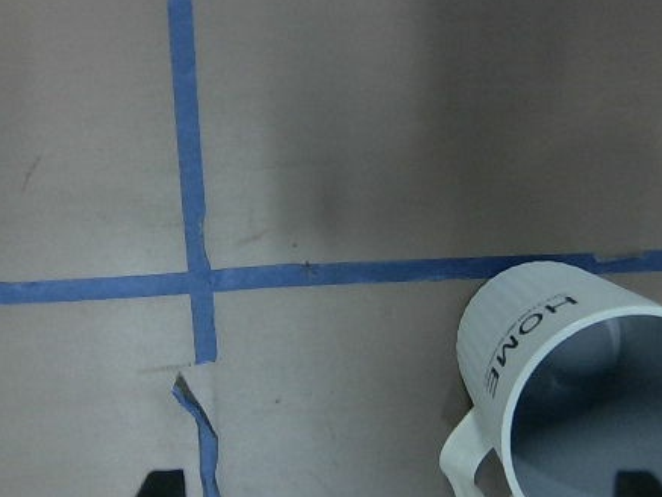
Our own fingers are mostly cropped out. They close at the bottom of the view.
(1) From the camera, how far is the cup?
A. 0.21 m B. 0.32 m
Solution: B
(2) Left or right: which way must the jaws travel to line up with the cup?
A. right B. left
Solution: A
